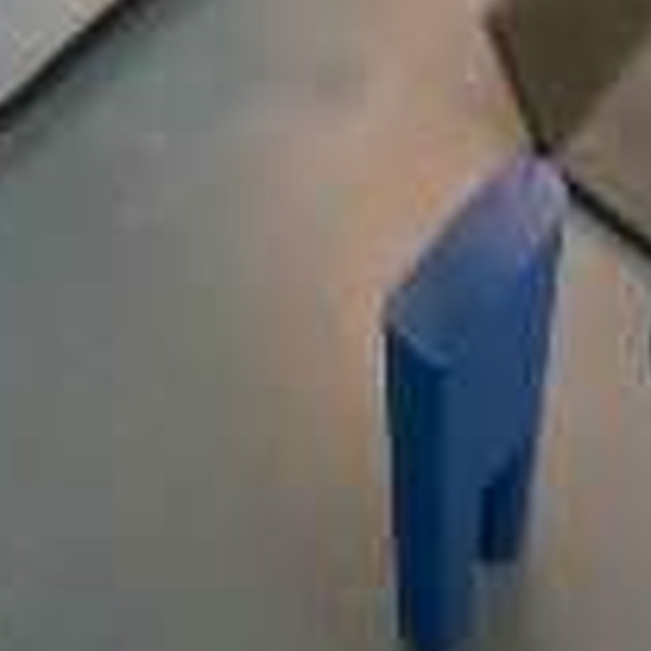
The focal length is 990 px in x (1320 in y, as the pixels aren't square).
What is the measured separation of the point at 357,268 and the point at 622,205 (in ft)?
0.266

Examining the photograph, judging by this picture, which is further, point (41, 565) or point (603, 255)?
point (603, 255)

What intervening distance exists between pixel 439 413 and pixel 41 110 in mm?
217

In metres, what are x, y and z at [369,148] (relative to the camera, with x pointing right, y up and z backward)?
(0.015, 0.043, -0.321)

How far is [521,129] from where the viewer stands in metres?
0.319

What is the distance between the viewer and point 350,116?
1.075 feet

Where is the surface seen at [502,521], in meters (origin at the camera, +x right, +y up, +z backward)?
(0.043, -0.036, -0.240)

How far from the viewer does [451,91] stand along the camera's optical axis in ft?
1.080

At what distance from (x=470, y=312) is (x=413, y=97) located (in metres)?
0.172

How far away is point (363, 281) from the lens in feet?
0.976

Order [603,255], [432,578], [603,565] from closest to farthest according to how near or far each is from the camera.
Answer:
[432,578] < [603,565] < [603,255]

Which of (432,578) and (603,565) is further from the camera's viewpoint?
(603,565)

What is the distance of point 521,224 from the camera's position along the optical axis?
0.174 m

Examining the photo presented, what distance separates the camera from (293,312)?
295 millimetres

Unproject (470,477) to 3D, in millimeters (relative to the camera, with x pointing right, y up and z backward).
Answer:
(29, -22, -196)

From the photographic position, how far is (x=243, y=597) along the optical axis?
0.841ft

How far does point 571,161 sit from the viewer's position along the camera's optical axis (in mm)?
301

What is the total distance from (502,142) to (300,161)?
0.066 m

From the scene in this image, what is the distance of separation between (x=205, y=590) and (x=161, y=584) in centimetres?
1.2

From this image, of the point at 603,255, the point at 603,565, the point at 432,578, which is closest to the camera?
the point at 432,578

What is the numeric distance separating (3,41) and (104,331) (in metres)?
0.089

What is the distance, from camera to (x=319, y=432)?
276 millimetres

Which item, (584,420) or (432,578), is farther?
(584,420)
